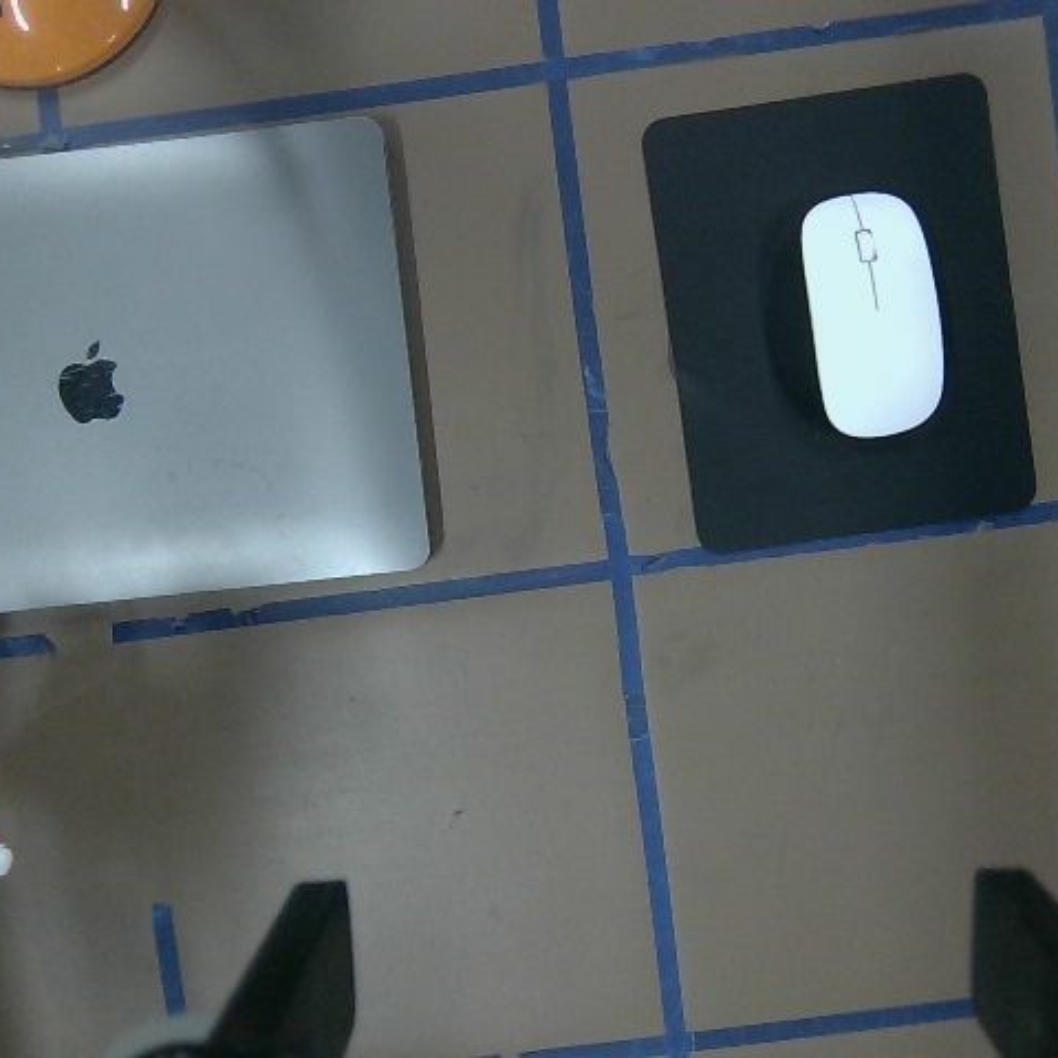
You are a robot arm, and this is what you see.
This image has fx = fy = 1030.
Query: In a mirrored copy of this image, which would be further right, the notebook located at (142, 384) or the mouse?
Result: The notebook.
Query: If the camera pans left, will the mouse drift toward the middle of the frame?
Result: No.
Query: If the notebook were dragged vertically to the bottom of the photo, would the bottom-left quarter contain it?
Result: Yes.
